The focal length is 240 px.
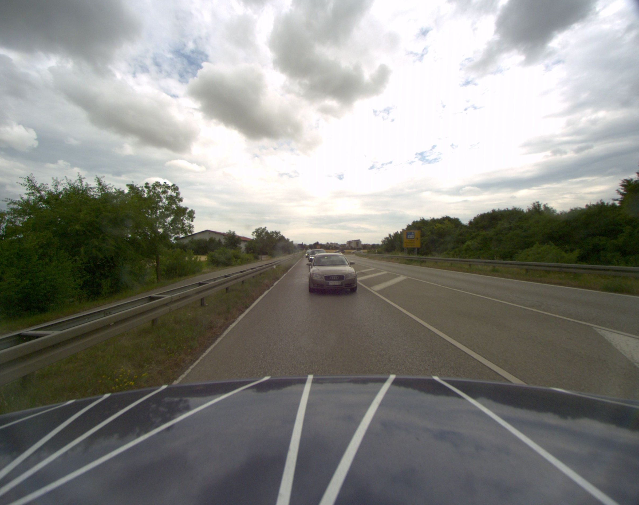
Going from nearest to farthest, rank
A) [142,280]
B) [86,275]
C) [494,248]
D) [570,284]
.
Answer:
[570,284] < [86,275] < [142,280] < [494,248]

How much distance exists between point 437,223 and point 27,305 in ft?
130

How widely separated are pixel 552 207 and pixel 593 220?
6.45m

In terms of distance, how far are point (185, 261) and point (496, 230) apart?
31.2 metres

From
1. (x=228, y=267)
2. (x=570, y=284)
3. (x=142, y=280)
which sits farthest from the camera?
(x=228, y=267)

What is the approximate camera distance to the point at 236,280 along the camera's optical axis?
8.00 meters

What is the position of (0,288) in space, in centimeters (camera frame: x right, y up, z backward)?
(-684, -77, -495)

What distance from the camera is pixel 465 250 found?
29.9m

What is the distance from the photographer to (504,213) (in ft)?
99.5

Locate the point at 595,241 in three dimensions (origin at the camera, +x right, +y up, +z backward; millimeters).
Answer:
(19506, 797, -17984)

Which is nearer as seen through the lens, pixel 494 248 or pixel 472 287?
pixel 472 287

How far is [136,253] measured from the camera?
1156 centimetres

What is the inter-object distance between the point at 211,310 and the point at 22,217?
852cm

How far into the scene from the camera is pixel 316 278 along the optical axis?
856cm

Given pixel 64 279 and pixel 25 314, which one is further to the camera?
pixel 64 279

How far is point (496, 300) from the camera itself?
7.49 m

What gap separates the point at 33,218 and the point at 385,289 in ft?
41.8

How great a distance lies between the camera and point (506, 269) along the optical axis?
12.4 m

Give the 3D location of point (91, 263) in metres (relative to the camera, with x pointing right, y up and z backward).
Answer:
(-9.31, -0.46, -9.55)

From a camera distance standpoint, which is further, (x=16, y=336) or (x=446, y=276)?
(x=446, y=276)

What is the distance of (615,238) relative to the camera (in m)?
19.1

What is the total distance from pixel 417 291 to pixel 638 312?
5.06 meters

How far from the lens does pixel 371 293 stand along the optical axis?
9.14 meters
